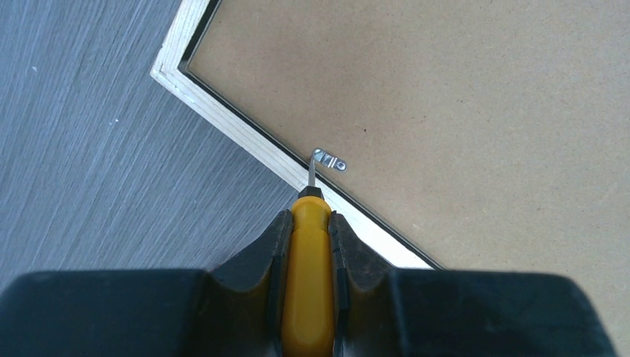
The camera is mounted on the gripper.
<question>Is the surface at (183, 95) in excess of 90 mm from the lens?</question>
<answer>Yes</answer>
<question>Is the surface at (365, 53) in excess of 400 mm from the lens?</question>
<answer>No</answer>
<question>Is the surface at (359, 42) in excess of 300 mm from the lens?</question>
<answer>No</answer>
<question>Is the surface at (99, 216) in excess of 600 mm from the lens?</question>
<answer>No</answer>
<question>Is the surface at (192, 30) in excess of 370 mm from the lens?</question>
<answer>No</answer>
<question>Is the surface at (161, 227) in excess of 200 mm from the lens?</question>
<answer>Yes</answer>
